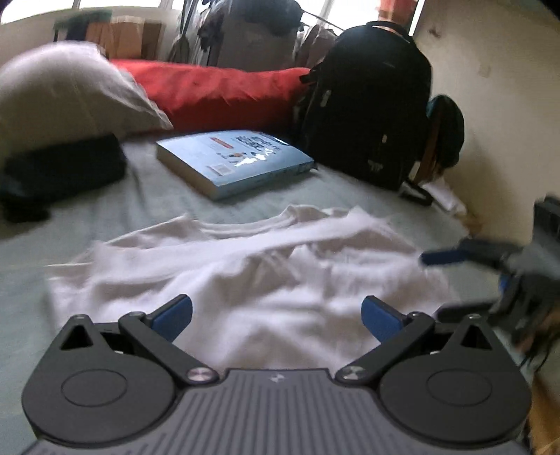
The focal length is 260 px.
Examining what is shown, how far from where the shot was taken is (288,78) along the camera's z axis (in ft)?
2.253

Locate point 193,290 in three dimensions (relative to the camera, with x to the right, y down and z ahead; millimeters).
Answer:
(-68, 44, 202)

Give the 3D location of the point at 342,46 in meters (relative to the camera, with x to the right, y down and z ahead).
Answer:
(0.158, -0.458, 0.494)

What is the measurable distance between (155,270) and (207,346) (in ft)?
0.300

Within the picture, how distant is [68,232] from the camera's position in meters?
0.225

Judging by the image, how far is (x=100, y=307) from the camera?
0.172 metres

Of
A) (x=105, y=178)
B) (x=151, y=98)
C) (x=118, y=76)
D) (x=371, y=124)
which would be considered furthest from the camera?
(x=371, y=124)

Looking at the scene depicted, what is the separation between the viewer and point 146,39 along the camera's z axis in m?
1.070

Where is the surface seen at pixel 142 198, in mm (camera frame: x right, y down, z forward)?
(-179, -50, 312)

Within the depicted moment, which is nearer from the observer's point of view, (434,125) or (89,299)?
(89,299)

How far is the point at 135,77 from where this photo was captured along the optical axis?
53.0cm

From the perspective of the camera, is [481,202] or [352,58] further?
[481,202]

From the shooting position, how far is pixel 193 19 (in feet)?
4.066

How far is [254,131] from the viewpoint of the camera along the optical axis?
0.580 meters

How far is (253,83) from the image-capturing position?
26.89 inches

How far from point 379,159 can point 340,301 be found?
0.470 m

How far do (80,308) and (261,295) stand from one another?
0.159 metres

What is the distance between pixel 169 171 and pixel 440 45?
1933mm

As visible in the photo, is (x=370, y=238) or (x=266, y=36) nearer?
(x=370, y=238)

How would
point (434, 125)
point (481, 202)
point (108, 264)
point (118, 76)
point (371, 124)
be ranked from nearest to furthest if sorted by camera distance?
1. point (108, 264)
2. point (118, 76)
3. point (371, 124)
4. point (434, 125)
5. point (481, 202)

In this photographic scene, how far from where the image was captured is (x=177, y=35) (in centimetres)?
130.3

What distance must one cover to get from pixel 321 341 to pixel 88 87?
1.635 ft

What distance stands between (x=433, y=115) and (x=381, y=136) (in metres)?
0.742
